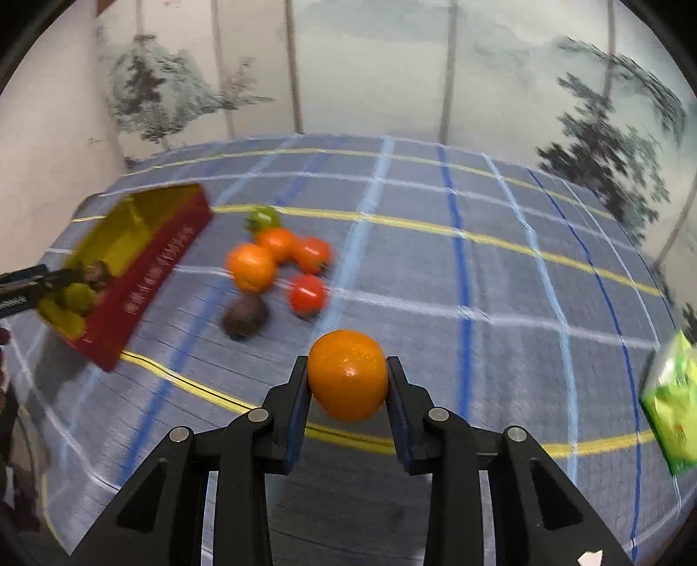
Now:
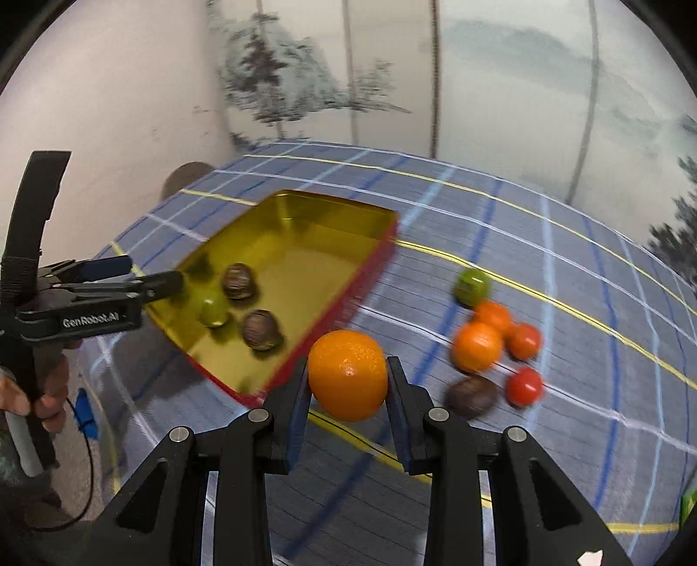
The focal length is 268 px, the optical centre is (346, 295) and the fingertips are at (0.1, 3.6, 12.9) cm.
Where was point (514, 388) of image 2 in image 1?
[295, 299]
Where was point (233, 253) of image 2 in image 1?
[98, 256]
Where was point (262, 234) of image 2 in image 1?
[120, 236]
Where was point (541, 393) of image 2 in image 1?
[328, 299]
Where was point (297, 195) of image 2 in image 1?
[141, 196]
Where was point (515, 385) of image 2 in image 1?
[295, 296]
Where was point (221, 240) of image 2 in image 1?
[88, 248]
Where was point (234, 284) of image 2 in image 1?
[92, 277]
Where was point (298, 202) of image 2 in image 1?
[145, 201]
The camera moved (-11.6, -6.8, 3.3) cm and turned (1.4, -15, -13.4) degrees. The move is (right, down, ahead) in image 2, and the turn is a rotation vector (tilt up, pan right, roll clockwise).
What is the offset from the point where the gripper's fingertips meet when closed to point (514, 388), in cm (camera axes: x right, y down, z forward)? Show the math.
Same point in image 1: (295, 299)
Lens distortion: too large to triangulate
Estimated depth ≈ 16.4 cm
Right of the camera ≈ 12.7 cm
Down from the camera ≈ 7.0 cm
From the fingertips = (right, down, depth) - fingertips = (12.7, 7.0, 16.4) - (0.1, 3.6, 12.9) = (12.6, 3.4, 3.5) cm
Is that point where the fingertips would close? no
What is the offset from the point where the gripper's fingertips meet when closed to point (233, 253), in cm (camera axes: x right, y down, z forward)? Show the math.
Same point in image 1: (98, 256)
Lens distortion: too large to triangulate
Estimated depth ≈ 30.7 cm
Right of the camera ≈ -13.9 cm
Down from the camera ≈ -5.2 cm
From the fingertips = (right, down, depth) - fingertips = (-13.9, -5.2, 30.7) - (0.1, 3.6, 12.9) = (-14.0, -8.8, 17.8) cm
Is that point where the fingertips would close? no
